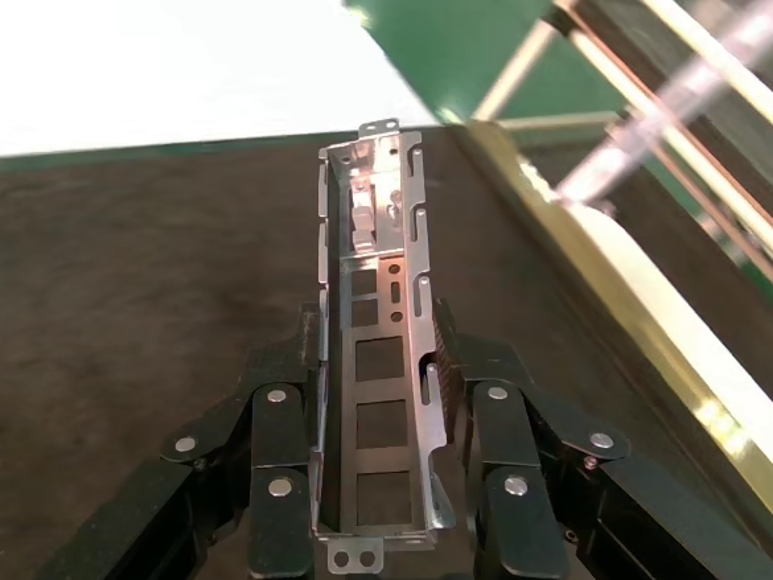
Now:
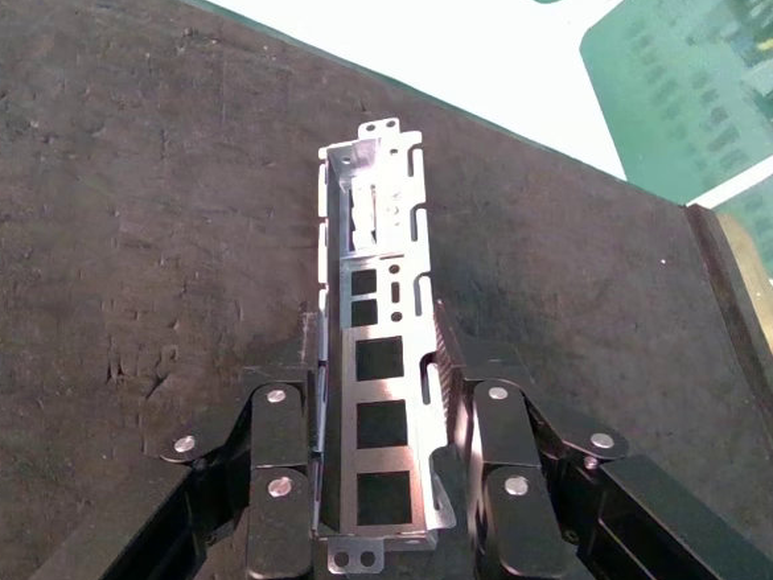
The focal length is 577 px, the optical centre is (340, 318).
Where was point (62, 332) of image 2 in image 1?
[6, 446]
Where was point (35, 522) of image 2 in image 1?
[41, 562]
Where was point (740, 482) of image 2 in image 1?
[539, 331]
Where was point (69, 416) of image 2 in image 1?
[34, 494]
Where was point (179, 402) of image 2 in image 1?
[102, 455]
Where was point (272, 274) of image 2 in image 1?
[133, 343]
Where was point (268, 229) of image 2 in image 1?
[117, 314]
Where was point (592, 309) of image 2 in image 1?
hidden
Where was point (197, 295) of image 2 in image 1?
[86, 382]
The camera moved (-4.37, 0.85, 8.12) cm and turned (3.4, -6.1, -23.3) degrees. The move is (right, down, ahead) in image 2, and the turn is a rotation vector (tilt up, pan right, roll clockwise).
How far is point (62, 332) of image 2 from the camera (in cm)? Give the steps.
Same point in image 1: (6, 446)
Lens distortion: small
With the camera's turn undone = (6, 446) rotated by (-3.4, 6.1, 23.3) degrees = (52, 349)
Disparity in y = 349 − 332 = 17 px
Pixels from centre = 349 − 318 = 31 px
Depth = (focal length × move down − pixels from centre × move ahead) ÷ disparity = (577 × 0.85 − 31 × 8.12) ÷ 17 = (490.45 − 251.72) ÷ 17 = 238.73 ÷ 17 = 14.0 cm
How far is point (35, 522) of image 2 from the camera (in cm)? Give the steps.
Same point in image 1: (41, 562)
Lens distortion: small
With the camera's turn undone = (41, 562) rotated by (-3.4, 6.1, 23.3) degrees = (34, 465)
Disparity in y = 465 − 522 = -57 px
Pixels from centre = 465 − 318 = 147 px
Depth = (focal length × move down − pixels from centre × move ahead) ÷ disparity = (577 × 0.85 − 147 × 8.12) ÷ (-57) = (490.45 − 1193.64) ÷ (-57) = -703.19 ÷ (-57) = 12.3 cm
